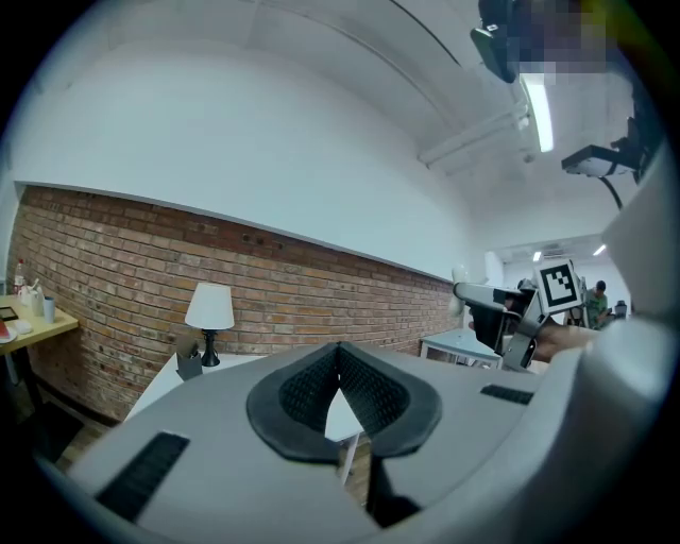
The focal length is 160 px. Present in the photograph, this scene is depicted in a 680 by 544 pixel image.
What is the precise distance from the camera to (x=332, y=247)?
939 mm

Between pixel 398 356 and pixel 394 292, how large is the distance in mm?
1344

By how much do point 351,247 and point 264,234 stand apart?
50.0 centimetres

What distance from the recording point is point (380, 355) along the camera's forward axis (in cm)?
8.7

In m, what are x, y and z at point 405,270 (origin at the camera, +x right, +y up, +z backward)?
(0.620, -0.005, -1.441)

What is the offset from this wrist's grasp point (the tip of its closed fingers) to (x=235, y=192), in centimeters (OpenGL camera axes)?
(-48.2, 40.6, -50.8)

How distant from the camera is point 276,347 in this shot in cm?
81.2

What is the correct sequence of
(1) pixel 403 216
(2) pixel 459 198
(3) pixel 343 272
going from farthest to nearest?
1. (2) pixel 459 198
2. (1) pixel 403 216
3. (3) pixel 343 272

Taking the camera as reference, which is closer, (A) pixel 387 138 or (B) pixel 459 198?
(A) pixel 387 138

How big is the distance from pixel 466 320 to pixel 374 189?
282.2 cm

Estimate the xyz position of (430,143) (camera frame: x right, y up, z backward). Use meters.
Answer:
(1.191, 1.641, -1.599)

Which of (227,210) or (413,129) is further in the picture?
(413,129)

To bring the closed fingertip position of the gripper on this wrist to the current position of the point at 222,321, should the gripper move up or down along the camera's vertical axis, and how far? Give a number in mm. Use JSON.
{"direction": "down", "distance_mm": 150}

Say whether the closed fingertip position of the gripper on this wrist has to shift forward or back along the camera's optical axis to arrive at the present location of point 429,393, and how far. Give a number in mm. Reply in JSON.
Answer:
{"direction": "back", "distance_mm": 59}

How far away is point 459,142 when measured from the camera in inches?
44.91

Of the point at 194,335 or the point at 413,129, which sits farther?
the point at 413,129

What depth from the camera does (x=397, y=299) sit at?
1.363 metres

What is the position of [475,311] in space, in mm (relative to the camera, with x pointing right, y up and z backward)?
(202, -63, -193)

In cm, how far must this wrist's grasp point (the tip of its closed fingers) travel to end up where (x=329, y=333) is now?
95.2

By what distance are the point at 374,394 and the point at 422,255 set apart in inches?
59.66

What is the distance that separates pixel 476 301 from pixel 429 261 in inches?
57.16

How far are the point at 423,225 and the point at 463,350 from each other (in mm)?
1243

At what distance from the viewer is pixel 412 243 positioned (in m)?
1.304

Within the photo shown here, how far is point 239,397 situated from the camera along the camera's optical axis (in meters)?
0.049

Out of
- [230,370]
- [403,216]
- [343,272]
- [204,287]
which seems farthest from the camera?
[403,216]

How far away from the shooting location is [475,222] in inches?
101.91

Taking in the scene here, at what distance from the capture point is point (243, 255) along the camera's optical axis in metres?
0.756
